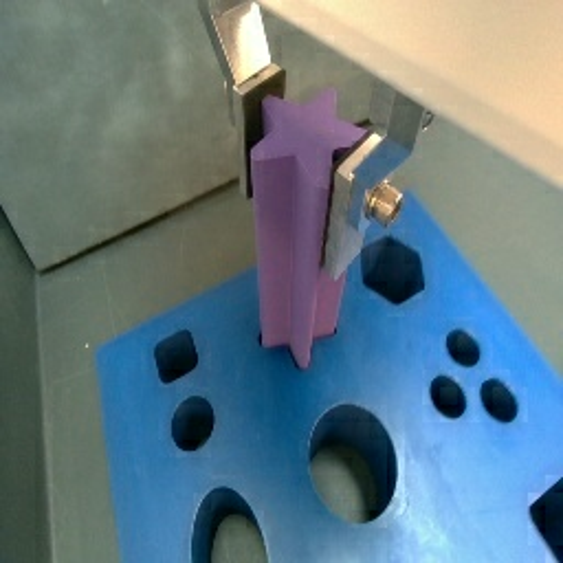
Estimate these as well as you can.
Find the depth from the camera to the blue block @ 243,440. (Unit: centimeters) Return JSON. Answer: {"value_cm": 17.6}
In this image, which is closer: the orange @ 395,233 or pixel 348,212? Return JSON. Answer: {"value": null}
